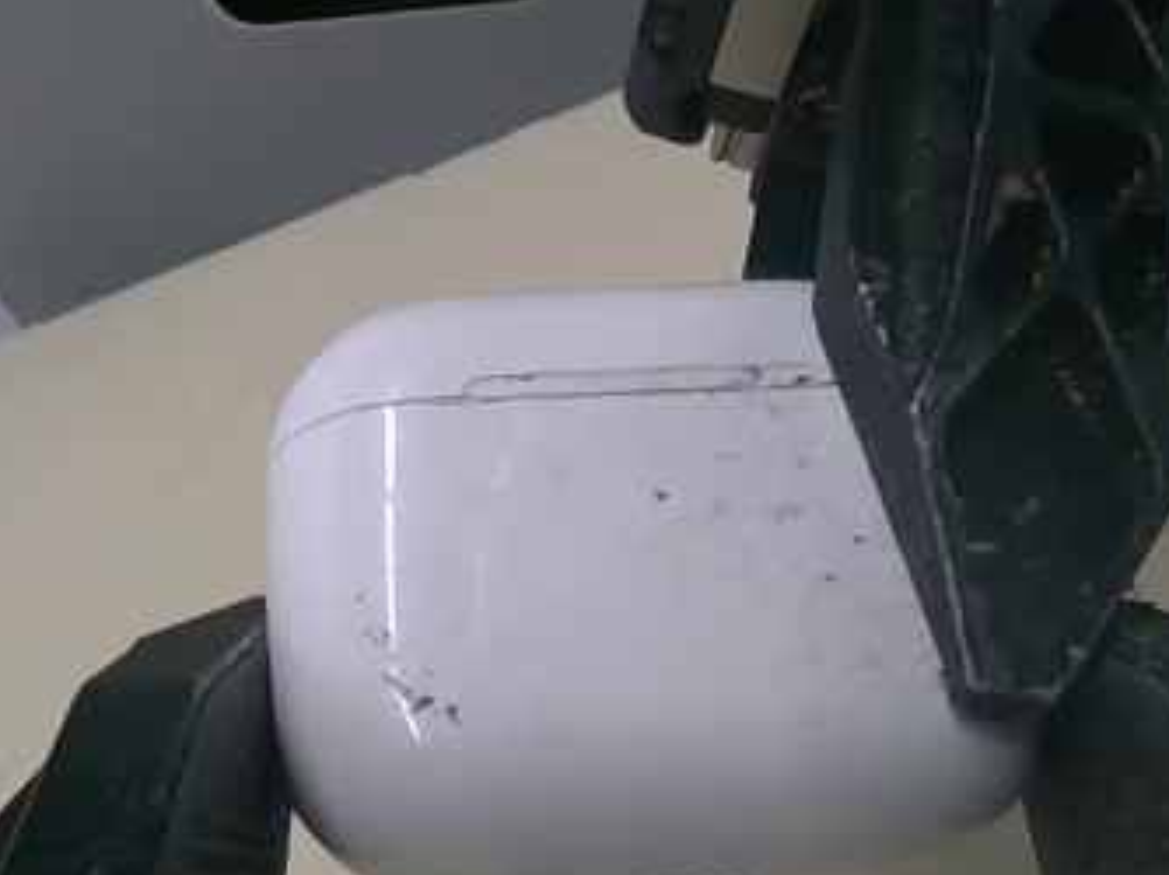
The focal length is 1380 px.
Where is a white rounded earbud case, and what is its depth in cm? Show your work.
Position in the image: (603, 649)
Opposite edges: (272, 617), (904, 575)
Size in pixels = sqrt((904 - 272)^2 + (617 - 575)^2) = 633 px
Actual size ≈ 4.0 cm
Distance from the camera = focal length * actual size / size in pixels = 1380 * 4.0 / 633 = 8.7 cm
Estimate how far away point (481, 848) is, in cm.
8.5
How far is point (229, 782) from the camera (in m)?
0.082
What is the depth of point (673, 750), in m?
0.082
